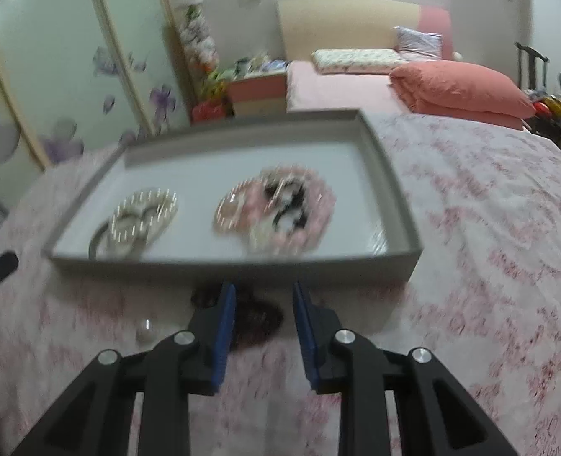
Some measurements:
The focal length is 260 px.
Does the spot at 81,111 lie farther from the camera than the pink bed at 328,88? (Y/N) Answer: N
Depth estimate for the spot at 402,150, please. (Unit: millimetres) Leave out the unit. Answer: 258
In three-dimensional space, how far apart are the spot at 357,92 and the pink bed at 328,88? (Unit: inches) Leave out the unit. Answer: 6.9
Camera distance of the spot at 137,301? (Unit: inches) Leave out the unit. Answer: 6.6
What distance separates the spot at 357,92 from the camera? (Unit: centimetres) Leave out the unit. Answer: 118.7
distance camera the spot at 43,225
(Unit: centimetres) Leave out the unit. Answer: 26.6
